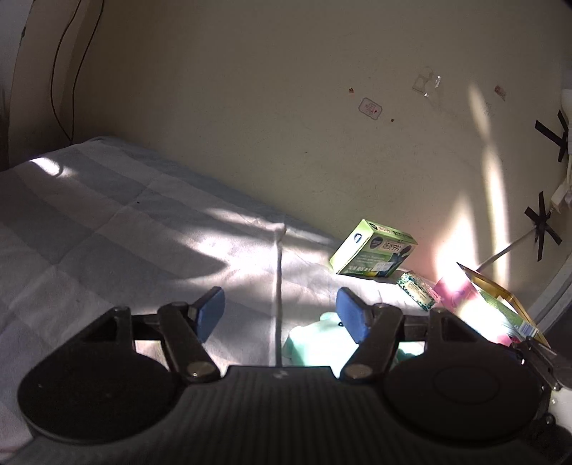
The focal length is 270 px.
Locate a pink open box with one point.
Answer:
(483, 308)

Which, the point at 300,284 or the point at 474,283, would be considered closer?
the point at 300,284

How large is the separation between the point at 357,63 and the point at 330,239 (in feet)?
0.917

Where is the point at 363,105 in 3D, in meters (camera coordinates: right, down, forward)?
(0.124, -0.184, 0.350)

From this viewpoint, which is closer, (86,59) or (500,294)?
(86,59)

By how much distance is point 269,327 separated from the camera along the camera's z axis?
22.3 cm

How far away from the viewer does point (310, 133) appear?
1.252ft

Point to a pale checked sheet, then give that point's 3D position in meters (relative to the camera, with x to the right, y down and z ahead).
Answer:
[89, 233], at (-0.183, 0.003, 0.211)

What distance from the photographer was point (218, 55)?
332 millimetres

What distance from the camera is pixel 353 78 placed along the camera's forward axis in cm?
33.3

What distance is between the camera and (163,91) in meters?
0.363

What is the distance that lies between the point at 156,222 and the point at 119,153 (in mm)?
185

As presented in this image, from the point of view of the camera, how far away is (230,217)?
13.77 inches

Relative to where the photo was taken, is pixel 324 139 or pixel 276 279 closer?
pixel 276 279

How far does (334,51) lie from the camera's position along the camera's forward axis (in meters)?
0.315

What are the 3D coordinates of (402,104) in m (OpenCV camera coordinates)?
(0.186, -0.188, 0.340)

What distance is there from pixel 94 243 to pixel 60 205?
74 mm

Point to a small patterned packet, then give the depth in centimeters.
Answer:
(417, 290), 37.1 centimeters

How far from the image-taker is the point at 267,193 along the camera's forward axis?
436 mm

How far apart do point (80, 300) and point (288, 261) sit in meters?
0.233
